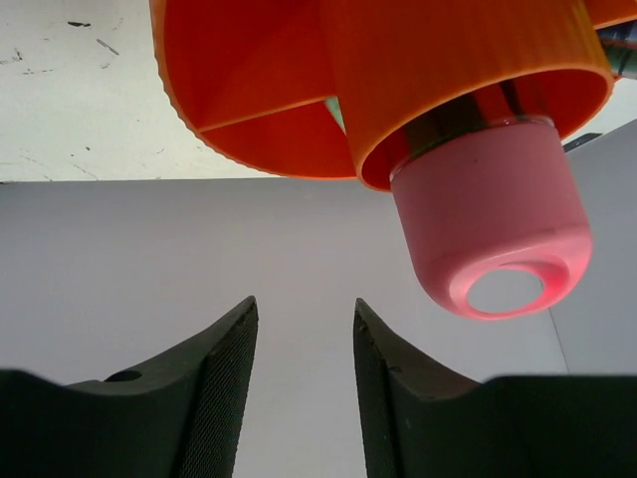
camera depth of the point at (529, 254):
8.1 cm.
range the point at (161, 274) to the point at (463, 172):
34.9 cm.
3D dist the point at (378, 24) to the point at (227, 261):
34.5 cm.
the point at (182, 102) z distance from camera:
10.0 cm.
